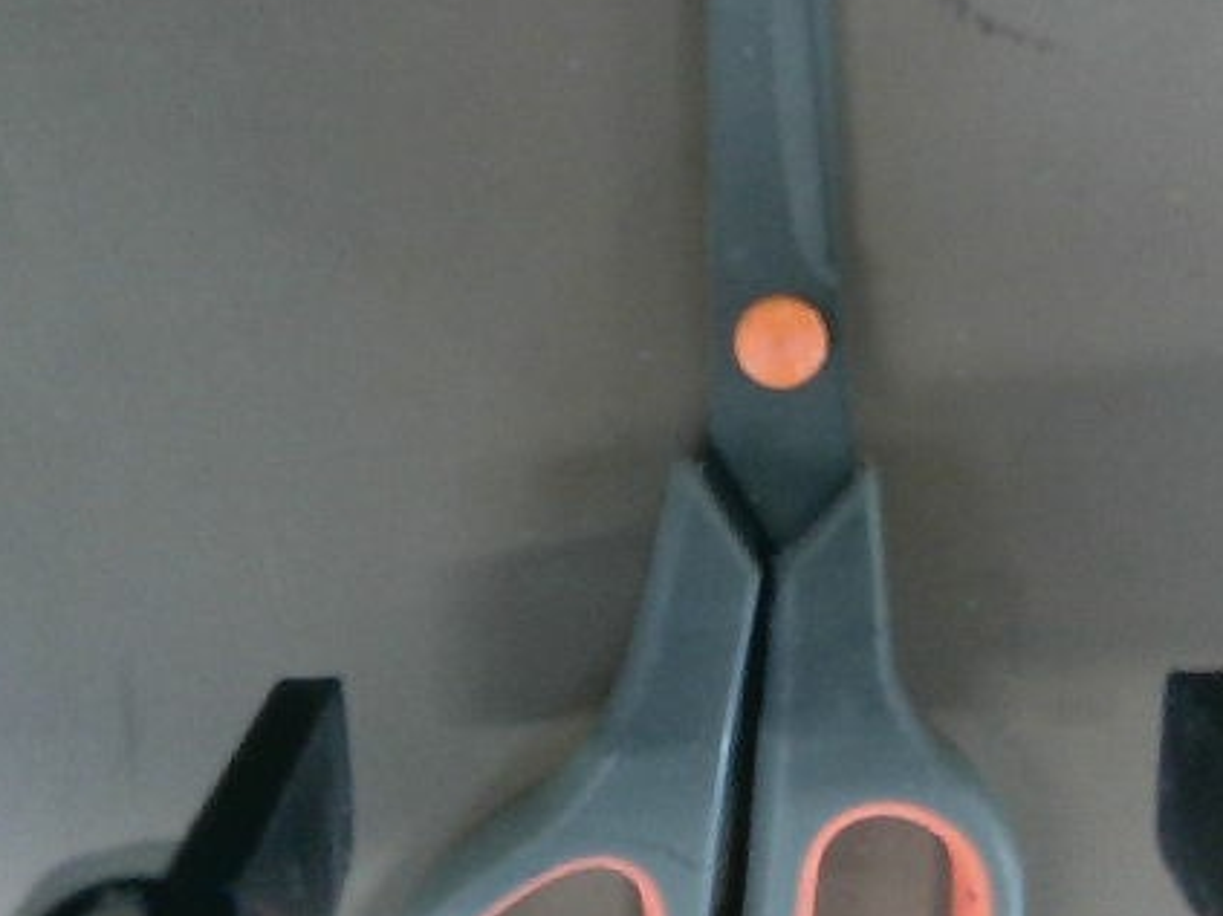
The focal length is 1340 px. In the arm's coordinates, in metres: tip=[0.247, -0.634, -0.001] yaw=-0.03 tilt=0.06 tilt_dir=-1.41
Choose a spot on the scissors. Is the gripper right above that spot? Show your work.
Scissors: at (758, 729)
Spot straight below the gripper: (742, 795)
Offset right in the picture ≈ 0.003 m
Offset up in the picture ≈ 0.007 m
Picture right, in the arm's axes = (cos(yaw), sin(yaw)) = (cos(-0.03), sin(-0.03)) = (1.000, -0.030)
Picture up, in the arm's axes = (-sin(yaw), cos(yaw)) = (0.030, 1.000)
Move = offset right × picture right + offset up × picture up = 0.003 × (1.000, -0.030) + 0.007 × (0.030, 1.000) = (0.003, 0.007) m
New position = tip + move = (0.247, -0.634) + (0.003, 0.007) = (0.250, -0.627) m
Distance to move = √(0.003² + 0.007²) = 0.008 m
Lined up (within 0.02 m)? 0.008 < 0.02, so yes
